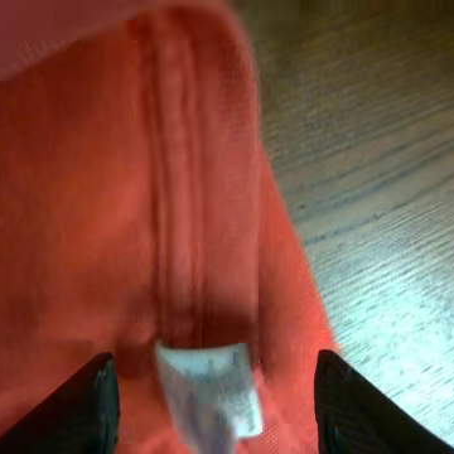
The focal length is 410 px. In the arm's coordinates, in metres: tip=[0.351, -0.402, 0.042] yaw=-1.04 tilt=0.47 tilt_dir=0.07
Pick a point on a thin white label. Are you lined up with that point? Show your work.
Thin white label: at (216, 391)
Where the gripper would land: (188, 321)
Gap right in the image ~ 0.010 m
Gap up in the image ~ -0.023 m
Image right, in the arm's axes = (cos(yaw), sin(yaw)) = (cos(-1.04), sin(-1.04)) = (0.506, -0.862)
Image up, in the arm's axes = (-sin(yaw), cos(yaw)) = (0.862, 0.506)
Move = gap right * image right + gap up * image up = 0.010 * (0.506, -0.862) + (-0.023) * (0.862, 0.506) = (-0.015, -0.020) m
New position = tip + move = (0.351, -0.402) + (-0.015, -0.020) = (0.336, -0.422) m
Distance to move = sqrt((-0.015)**2 + (-0.020)**2) = 0.025 m
Lined up (within 0.02 m)? 0.025 >= 0.02, so no
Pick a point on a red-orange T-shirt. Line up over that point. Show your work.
Red-orange T-shirt: at (4, 251)
Where the gripper would land: (188, 321)
Gap right in the image ~ -0.058 m
Gap up in the image ~ 0.024 m
Image right, in the arm's axes = (cos(yaw), sin(yaw)) = (cos(-1.04), sin(-1.04)) = (0.506, -0.862)
Image up, in the arm's axes = (-sin(yaw), cos(yaw)) = (0.862, 0.506)
Move = gap right * image right + gap up * image up = -0.058 * (0.506, -0.862) + 0.024 * (0.862, 0.506) = (-0.009, 0.062) m
New position = tip + move = (0.351, -0.402) + (-0.009, 0.062) = (0.342, -0.340) m
Distance to move = sqrt((-0.009)**2 + 0.062**2) = 0.063 m
Already lined up (within 0.02 m)? 0.063 >= 0.02, so no
